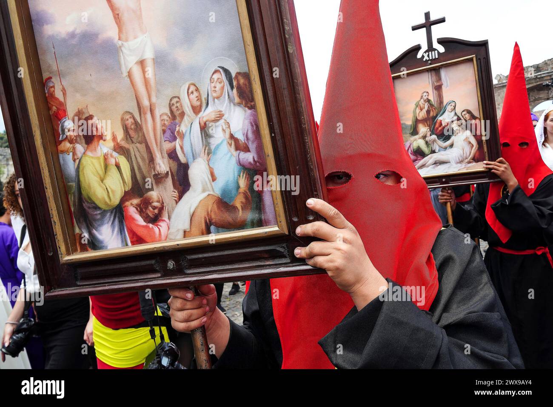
- Could you work out the distance between the small framed painting at (448,115) and the camera at (166,357) in feet? Answer in JSON.
- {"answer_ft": 5.5}
- Width of the small framed painting please. (in feet) Answer in JSON.
- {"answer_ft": 1.4}
- Say which is more distant from the camera: the camera at (166,357) or the small framed painting. Answer in JSON.
- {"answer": "small framed painting"}
